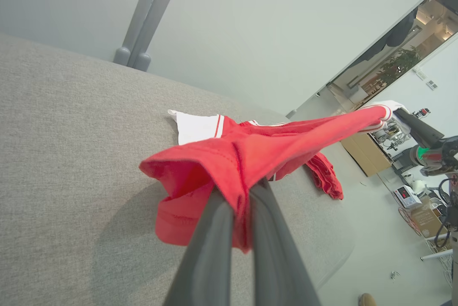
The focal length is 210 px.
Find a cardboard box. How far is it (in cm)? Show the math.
Position in the image: (360, 145)
Edges: (356, 161), (376, 144)
Span in the image = √((376 − 356)² + (161 − 144)²) = 26 px
True span ≈ 28.2 cm
Depth = focal length × true span ÷ span in the image = 210 × 28.2 ÷ 26 = 227.8 cm
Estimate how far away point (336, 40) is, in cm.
94.9
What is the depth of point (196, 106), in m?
0.447
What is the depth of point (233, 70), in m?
0.891
